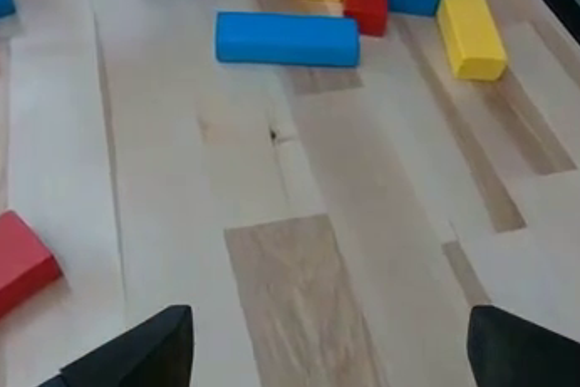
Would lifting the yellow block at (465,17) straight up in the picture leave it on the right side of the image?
yes
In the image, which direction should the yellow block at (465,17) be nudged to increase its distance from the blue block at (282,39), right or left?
right
